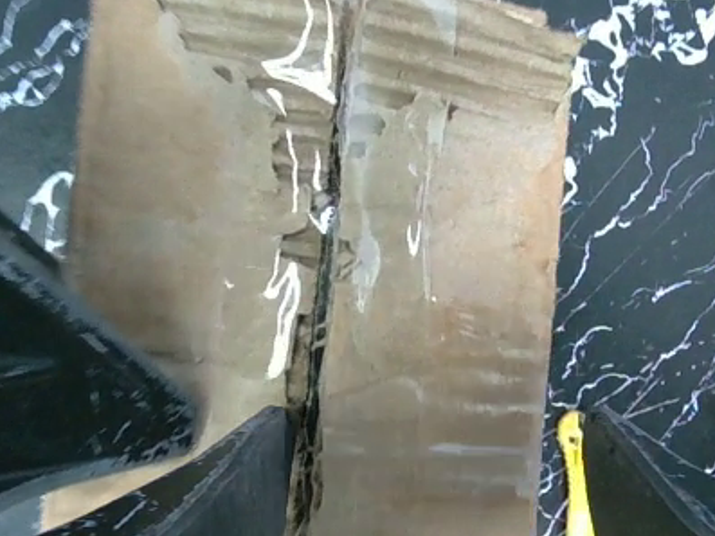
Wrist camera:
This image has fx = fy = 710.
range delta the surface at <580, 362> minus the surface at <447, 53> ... 22.0 centimetres
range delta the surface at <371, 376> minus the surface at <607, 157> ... -24.8 centimetres
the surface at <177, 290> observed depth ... 15.0 centimetres
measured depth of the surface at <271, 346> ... 14.7 centimetres
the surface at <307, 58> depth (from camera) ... 15.7 centimetres
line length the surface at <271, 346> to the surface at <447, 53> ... 7.5 centimetres
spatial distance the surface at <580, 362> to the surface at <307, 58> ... 27.6 centimetres
